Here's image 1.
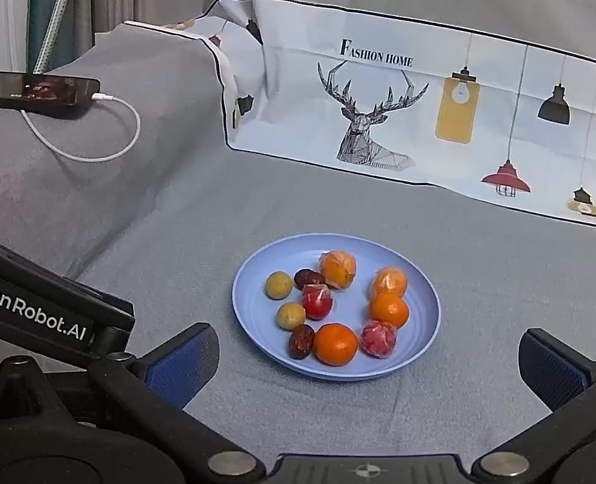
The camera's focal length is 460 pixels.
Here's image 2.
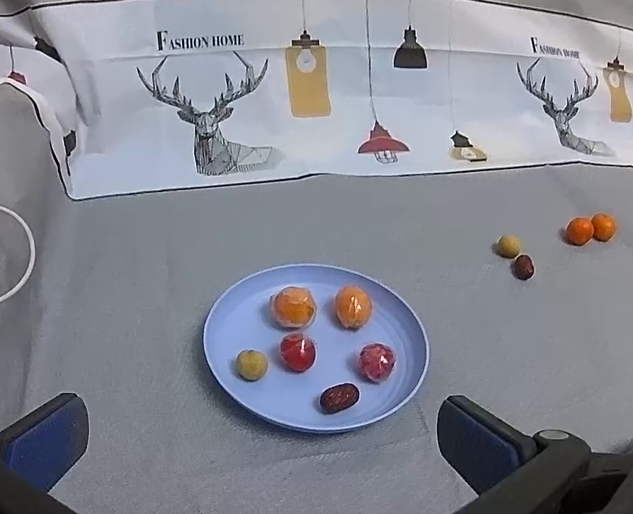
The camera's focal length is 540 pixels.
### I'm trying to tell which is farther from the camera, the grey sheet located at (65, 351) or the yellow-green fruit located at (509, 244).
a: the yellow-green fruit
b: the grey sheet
a

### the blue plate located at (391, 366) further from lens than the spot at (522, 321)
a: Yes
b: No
b

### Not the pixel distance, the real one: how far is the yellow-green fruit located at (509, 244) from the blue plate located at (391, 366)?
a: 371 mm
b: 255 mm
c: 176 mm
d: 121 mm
b

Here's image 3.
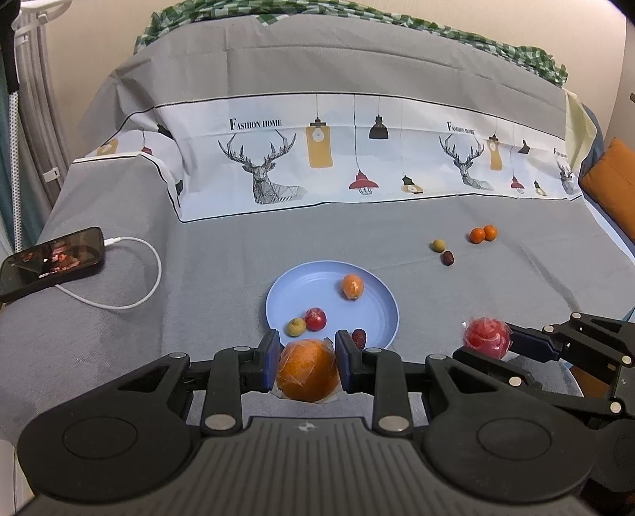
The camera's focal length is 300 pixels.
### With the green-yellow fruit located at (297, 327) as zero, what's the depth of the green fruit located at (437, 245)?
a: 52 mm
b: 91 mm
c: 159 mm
c

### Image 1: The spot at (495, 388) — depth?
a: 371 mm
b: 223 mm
a

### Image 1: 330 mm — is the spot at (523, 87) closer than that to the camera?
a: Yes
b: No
b

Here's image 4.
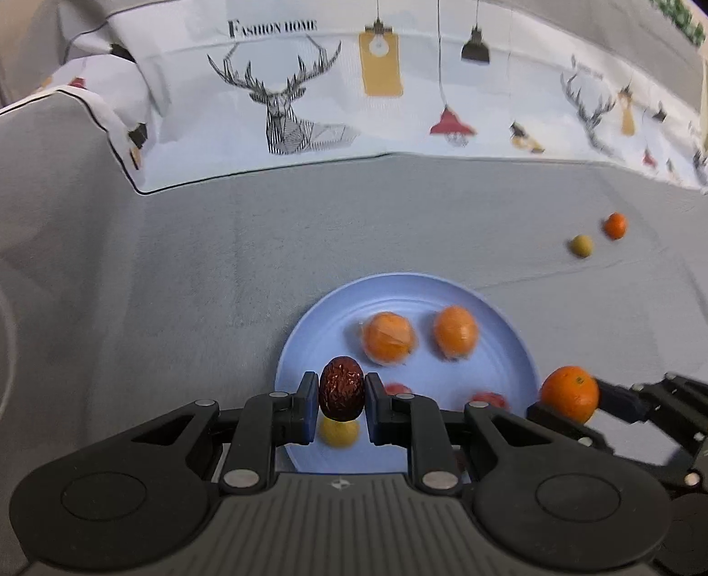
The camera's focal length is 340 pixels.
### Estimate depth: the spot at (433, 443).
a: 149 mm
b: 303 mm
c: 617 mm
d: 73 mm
d

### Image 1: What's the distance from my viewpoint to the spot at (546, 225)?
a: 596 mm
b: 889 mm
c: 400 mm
a

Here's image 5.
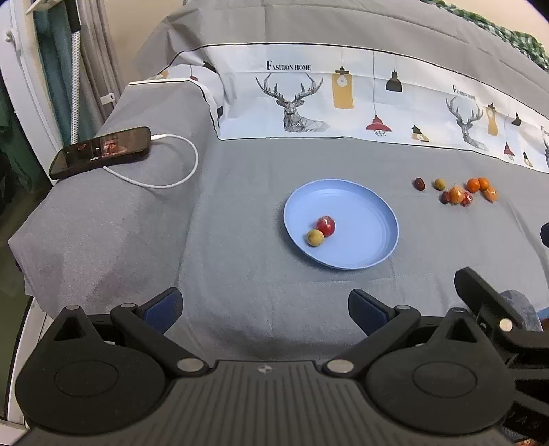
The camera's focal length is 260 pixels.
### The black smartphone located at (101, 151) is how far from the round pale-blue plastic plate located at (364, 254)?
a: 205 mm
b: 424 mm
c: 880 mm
b

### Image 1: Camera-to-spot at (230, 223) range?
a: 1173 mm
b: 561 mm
b

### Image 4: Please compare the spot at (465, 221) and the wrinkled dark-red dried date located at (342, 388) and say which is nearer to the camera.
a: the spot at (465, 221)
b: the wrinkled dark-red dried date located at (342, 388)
b

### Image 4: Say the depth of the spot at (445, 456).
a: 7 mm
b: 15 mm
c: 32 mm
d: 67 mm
d

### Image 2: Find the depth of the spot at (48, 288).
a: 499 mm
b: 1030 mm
a

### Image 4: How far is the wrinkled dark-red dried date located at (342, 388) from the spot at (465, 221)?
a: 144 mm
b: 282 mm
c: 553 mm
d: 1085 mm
b

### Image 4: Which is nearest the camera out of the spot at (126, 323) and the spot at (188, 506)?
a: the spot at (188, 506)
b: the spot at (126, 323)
a

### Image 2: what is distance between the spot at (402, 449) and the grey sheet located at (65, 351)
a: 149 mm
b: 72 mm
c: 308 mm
c

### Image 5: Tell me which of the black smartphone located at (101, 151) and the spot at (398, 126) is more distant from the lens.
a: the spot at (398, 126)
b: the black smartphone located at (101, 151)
a

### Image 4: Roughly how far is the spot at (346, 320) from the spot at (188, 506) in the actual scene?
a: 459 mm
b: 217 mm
b

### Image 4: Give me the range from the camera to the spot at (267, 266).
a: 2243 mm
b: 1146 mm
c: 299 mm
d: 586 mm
c

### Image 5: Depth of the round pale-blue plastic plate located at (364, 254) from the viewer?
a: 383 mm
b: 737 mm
a

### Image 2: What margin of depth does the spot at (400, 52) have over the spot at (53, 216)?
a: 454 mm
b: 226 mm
b

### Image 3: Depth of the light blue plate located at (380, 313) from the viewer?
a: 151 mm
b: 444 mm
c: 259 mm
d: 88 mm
b

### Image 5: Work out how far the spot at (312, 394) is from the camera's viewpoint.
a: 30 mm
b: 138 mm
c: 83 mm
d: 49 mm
d

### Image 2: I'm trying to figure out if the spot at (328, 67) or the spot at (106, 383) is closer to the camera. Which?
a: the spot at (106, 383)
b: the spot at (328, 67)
a

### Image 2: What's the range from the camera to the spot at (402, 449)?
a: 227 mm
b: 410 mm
b

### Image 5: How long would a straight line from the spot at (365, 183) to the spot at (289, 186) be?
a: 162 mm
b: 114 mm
a

